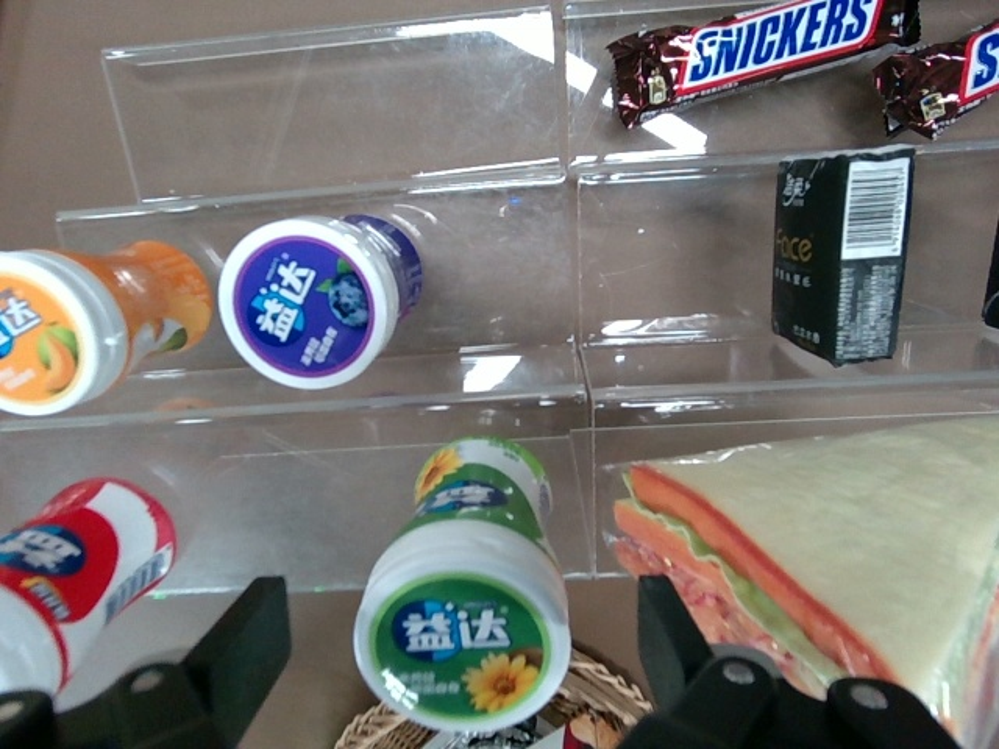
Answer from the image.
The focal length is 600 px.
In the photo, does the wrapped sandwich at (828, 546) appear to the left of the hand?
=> No.
